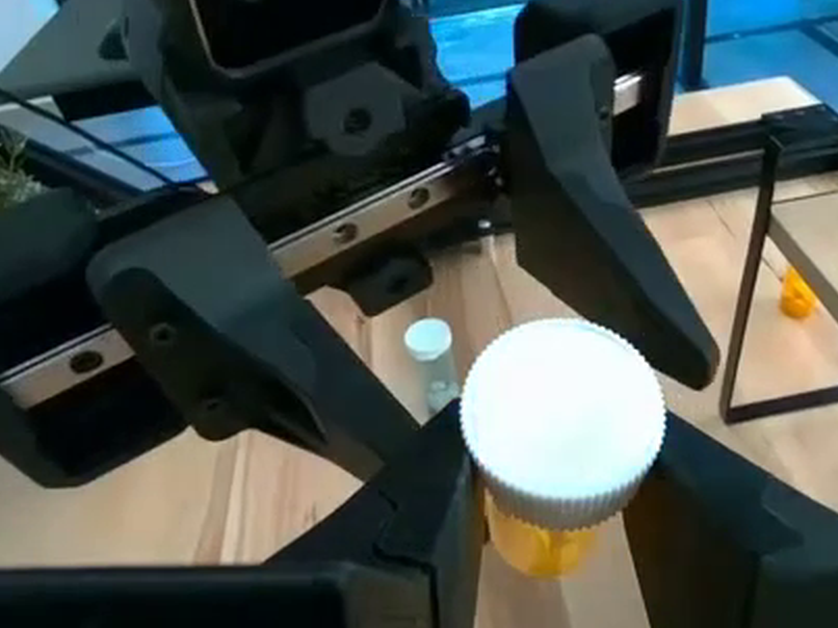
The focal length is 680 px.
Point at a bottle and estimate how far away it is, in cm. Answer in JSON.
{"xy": [429, 331], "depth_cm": 39.5}
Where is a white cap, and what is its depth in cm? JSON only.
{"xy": [564, 412], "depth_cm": 8.7}
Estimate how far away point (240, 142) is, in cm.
14.8
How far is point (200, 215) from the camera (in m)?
0.124
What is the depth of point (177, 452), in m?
0.426
